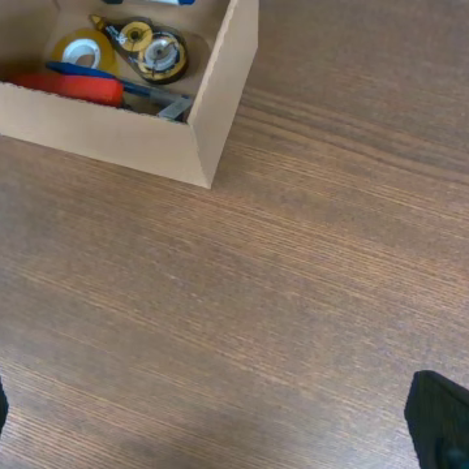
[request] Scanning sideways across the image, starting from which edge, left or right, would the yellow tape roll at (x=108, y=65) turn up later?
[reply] Right
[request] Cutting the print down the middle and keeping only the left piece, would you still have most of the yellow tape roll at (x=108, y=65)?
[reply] Yes
